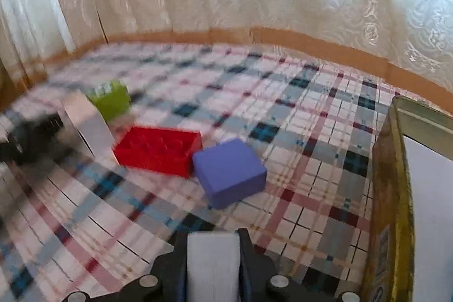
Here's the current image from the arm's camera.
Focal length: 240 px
Which side of the image has the gold tin near (390, 217) in it, left or right?
Right.

In the camera's image, would moving the white block near (214, 295) straight to the right head it toward the green block near (110, 99)?
No.

To avoid crossing, the arm entering from the image's left edge should take which object, the purple block near (230, 173) or the green block near (110, 99)?
The green block.

If someone denied that the red studded brick near (158, 150) is nearer the camera than the white block near (214, 295), would they be wrong or right?
Right.

When painting this scene from back to front, would the green block near (110, 99) be painted after the purple block near (230, 173)?
No.

If a divider is placed between the red studded brick near (158, 150) and the purple block near (230, 173), on which side of it in the image does the purple block near (230, 173) end up, left or right?
Right.

